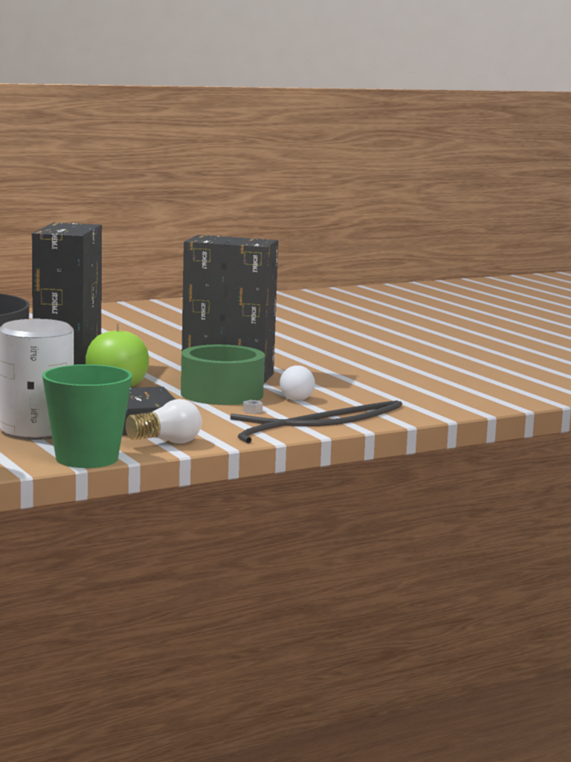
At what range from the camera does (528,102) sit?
247.3 cm

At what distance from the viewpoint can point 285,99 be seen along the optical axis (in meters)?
2.230

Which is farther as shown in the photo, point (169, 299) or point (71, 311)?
point (169, 299)

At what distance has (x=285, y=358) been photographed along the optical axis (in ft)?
6.004

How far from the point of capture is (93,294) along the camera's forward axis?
1684 mm

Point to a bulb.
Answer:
(166, 423)

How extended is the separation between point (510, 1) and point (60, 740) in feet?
7.300

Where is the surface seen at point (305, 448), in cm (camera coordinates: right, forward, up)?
(2.0, 146.0, -6.9)

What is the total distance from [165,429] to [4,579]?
0.856m

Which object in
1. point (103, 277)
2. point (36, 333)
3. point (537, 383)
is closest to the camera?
point (36, 333)

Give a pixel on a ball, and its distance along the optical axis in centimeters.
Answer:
[297, 383], 159.9 centimeters

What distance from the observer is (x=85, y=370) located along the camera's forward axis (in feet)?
4.572

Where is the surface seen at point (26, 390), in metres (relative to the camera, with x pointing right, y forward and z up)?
(-0.257, 1.416, -0.009)

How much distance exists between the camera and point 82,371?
139.3cm

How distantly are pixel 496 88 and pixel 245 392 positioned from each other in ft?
7.502

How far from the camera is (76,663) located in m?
2.266

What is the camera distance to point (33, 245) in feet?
5.334

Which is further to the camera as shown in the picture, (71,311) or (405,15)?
(405,15)

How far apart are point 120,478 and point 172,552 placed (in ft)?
3.180
